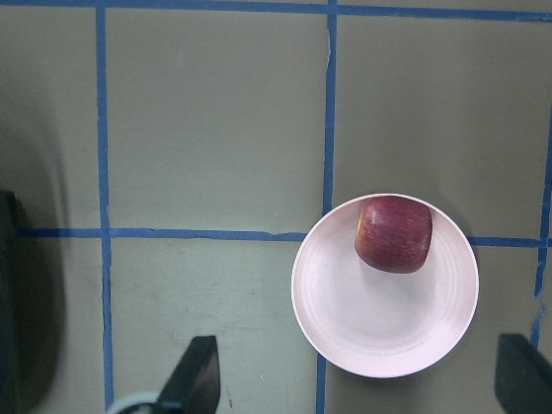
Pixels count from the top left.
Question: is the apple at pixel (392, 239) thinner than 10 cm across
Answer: yes

